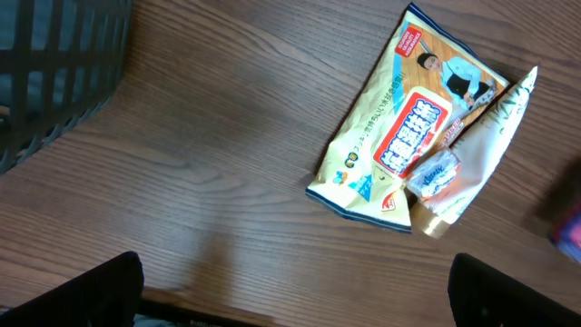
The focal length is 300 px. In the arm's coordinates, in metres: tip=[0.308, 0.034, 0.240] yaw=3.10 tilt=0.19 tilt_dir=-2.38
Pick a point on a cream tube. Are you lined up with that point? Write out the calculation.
Cream tube: at (478, 148)
Spot straight below the gripper: (262, 124)
Gap right in the picture ≈ 0.242 m
Gap up in the picture ≈ -0.023 m
Picture right, in the arm's axes = (cos(yaw), sin(yaw)) = (cos(3.10), sin(3.10)) = (-0.999, 0.042)
Picture up, in the arm's axes = (-sin(yaw), cos(yaw)) = (-0.042, -0.999)
Move = gap right × picture right + gap up × picture up = 0.242 × (-0.999, 0.042) + (-0.023) × (-0.042, -0.999) = (-0.241, 0.033) m
New position = tip + move = (0.308, 0.034) + (-0.241, 0.033) = (0.067, 0.067) m
Distance to move = √((-0.241)² + 0.033²) = 0.243 m
Lined up (within 0.02 m)? 0.243 ≥ 0.02, so no
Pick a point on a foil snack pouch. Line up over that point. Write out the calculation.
Foil snack pouch: at (432, 87)
Spot straight below the gripper: (262, 124)
Gap right in the picture ≈ 0.185 m
Gap up in the picture ≈ 0.043 m
Picture right, in the arm's axes = (cos(yaw), sin(yaw)) = (cos(3.10), sin(3.10)) = (-0.999, 0.042)
Picture up, in the arm's axes = (-sin(yaw), cos(yaw)) = (-0.042, -0.999)
Move = gap right × picture right + gap up × picture up = 0.185 × (-0.999, 0.042) + 0.043 × (-0.042, -0.999) = (-0.187, -0.035) m
New position = tip + move = (0.308, 0.034) + (-0.187, -0.035) = (0.121, -0.001) m
Distance to move = √((-0.187)² + (-0.035)²) = 0.190 m
Lined up already (within 0.02 m)? 0.190 ≥ 0.02, so no
